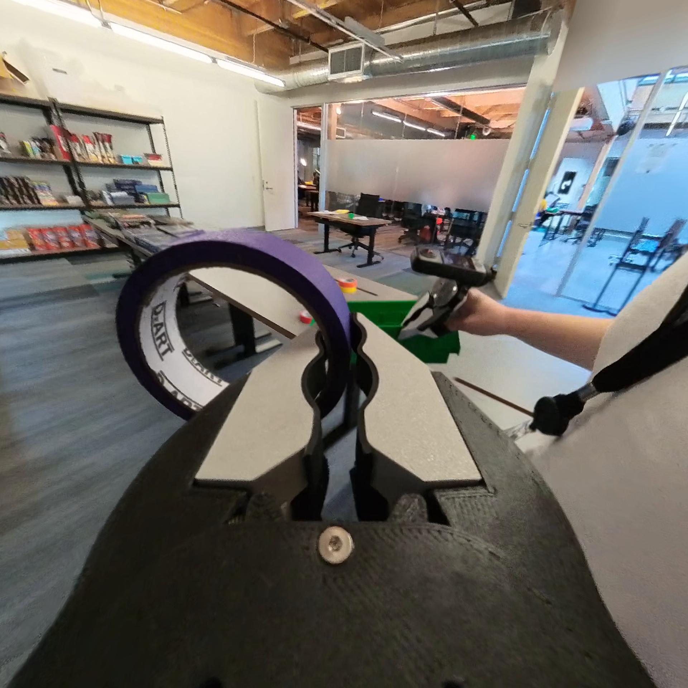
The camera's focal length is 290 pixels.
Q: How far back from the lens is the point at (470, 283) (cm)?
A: 44.9 centimeters
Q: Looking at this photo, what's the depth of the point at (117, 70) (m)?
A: 4.109 meters
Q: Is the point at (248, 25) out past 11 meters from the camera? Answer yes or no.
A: no
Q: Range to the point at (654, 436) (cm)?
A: 25.0 centimeters
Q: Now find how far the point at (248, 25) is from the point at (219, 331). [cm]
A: 559.6 centimeters
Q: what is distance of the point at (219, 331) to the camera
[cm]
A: 254.7 centimeters
